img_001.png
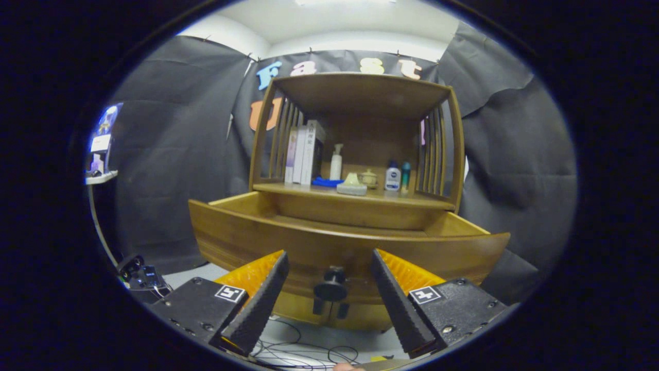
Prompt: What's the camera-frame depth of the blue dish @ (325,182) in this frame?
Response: 23.2 inches

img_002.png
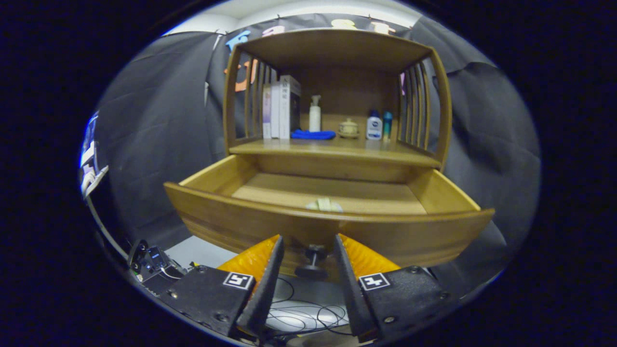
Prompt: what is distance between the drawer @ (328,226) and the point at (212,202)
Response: 5.2 inches

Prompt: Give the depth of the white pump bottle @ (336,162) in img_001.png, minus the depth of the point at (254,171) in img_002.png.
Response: 8.1 inches

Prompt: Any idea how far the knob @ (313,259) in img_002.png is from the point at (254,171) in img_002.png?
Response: 15.9 inches

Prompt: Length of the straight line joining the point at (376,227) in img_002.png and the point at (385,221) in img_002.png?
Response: 0.4 inches

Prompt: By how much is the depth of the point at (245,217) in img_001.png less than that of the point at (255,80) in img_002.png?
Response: 9.7 inches

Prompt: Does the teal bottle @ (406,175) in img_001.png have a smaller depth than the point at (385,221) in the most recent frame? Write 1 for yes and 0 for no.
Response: 0

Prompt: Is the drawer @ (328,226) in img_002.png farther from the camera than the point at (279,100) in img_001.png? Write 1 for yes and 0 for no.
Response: 0

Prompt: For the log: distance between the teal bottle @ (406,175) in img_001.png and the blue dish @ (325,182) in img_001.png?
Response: 13.7 inches

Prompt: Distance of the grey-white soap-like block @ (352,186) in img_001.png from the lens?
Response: 15.4 inches

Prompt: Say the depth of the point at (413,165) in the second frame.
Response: 11.4 inches

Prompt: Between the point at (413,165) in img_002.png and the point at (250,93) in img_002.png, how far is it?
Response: 21.2 inches

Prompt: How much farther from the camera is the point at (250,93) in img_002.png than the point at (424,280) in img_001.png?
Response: 13.5 inches

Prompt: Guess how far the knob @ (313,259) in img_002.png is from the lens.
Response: 5.2 inches

